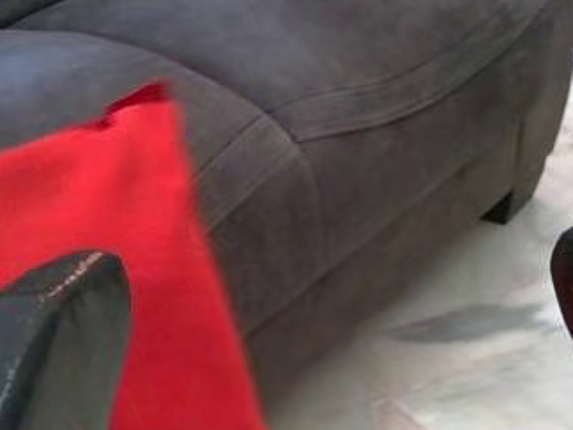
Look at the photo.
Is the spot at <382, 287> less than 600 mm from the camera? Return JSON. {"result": false}
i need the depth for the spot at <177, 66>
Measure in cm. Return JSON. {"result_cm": 67.4}
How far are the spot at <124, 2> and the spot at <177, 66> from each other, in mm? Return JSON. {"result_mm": 203}
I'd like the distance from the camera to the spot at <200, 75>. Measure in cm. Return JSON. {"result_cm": 67.2}
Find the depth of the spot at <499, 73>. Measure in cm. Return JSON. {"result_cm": 87.6}
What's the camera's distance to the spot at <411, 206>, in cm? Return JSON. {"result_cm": 81.1}
